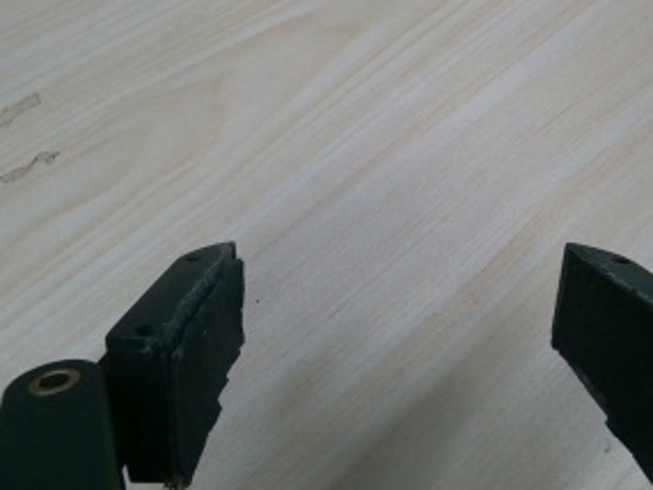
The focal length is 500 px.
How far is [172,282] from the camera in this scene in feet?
0.278

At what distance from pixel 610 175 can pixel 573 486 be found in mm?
93

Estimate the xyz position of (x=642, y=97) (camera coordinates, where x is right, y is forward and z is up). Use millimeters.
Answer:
(109, 164, 51)

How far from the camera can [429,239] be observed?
0.476ft

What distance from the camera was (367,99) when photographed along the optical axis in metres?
0.168

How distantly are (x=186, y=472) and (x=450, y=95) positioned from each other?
5.57 inches

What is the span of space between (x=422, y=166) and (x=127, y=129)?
9.7cm

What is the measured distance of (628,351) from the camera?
0.248ft

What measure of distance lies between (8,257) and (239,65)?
0.096 metres

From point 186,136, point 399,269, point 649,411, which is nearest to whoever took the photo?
point 649,411

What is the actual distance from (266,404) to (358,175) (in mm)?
73

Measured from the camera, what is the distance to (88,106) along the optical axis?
0.566 ft

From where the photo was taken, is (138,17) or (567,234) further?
(138,17)

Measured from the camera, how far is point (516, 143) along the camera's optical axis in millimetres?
158

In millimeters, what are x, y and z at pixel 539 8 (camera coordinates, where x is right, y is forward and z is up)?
(81, 184, 91)

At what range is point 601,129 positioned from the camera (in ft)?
0.522

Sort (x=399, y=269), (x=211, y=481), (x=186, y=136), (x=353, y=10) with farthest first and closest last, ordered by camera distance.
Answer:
(x=353, y=10) > (x=186, y=136) > (x=399, y=269) > (x=211, y=481)

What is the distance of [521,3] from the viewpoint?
0.185 m

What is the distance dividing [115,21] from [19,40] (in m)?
0.035

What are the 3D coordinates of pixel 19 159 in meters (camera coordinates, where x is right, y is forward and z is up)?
(-0.098, 0.165, 0.028)

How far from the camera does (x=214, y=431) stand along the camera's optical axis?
126 millimetres

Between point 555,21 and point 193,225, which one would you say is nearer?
point 193,225

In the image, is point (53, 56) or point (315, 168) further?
point (53, 56)
